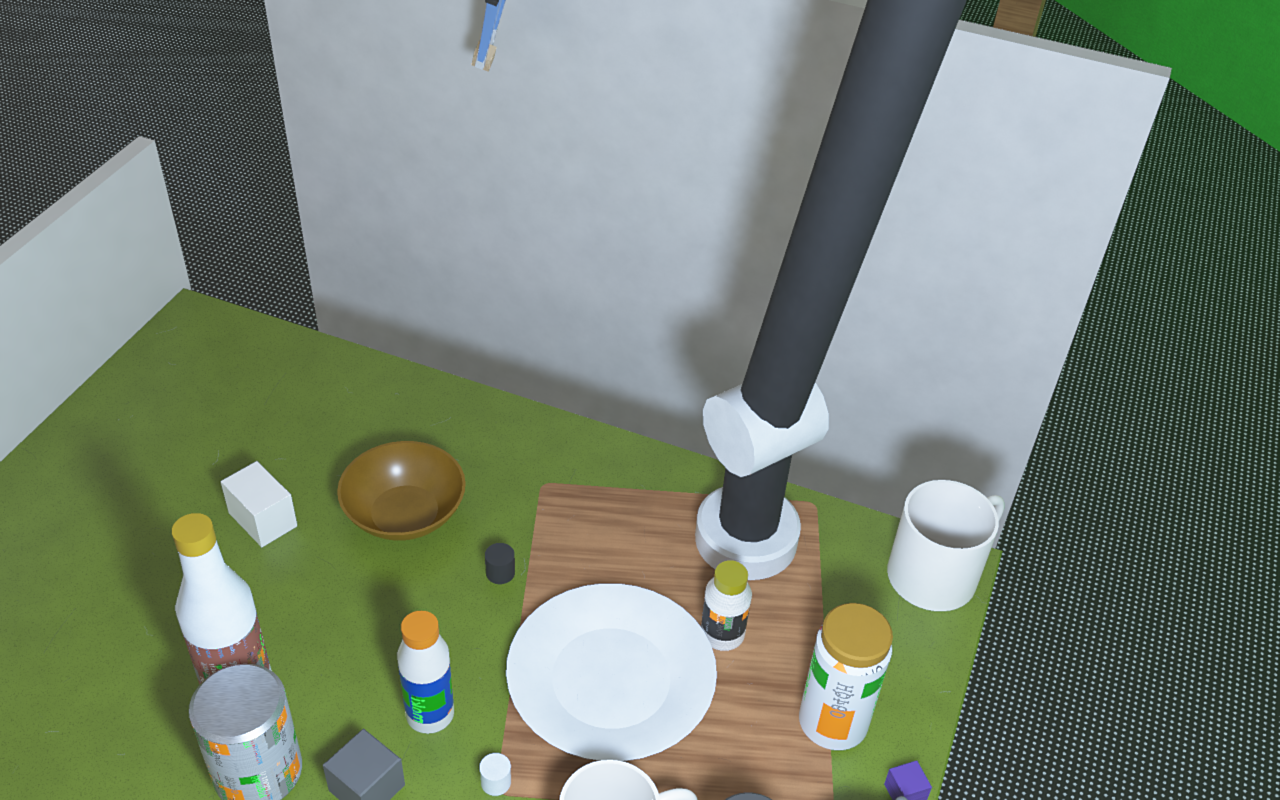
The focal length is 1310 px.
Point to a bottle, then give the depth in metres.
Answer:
(214, 603), 1.041 metres

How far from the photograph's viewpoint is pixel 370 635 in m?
1.221

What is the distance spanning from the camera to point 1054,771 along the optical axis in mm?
2091

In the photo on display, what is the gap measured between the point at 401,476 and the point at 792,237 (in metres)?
0.535

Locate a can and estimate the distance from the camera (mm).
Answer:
[246,733], 1018 mm

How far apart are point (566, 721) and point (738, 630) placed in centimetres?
17.9

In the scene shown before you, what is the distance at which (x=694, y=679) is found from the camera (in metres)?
1.186

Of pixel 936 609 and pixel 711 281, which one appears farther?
pixel 711 281

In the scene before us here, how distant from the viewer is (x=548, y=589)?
1.267m

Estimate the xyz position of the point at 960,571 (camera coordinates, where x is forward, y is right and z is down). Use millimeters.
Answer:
(1230, 300, 161)

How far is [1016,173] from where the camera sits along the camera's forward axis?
53.14 inches

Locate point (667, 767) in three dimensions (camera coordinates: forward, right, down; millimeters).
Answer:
(1136, 24, 318)

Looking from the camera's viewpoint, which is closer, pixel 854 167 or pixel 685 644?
pixel 854 167

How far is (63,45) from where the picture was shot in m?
3.526

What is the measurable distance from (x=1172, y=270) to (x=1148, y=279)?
0.076 m

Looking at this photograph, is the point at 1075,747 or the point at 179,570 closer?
the point at 179,570

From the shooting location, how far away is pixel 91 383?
4.725 feet

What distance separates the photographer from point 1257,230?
3.175 meters

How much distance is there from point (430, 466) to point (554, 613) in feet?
0.731
